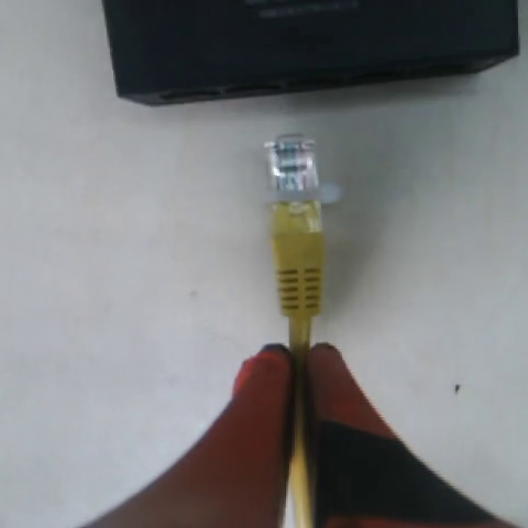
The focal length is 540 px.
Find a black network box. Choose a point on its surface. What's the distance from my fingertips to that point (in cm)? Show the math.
Where the fingertips would meet: at (304, 383), depth ≈ 12.0 cm
Black network box: at (179, 50), depth ≈ 11.0 cm
Ahead = object depth - fingertip depth = 11.0 - 12.0 = -1.0 cm
Right of the fingertips ≈ -2.5 cm
Down from the fingertips ≈ -7.0 cm
Total distance = √(ahead² + right² + down²) = √((-1.0)² + (-2.5)² + (-7.0)²) = 7.5 cm
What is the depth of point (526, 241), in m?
0.132
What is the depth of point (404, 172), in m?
0.129
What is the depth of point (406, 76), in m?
0.121
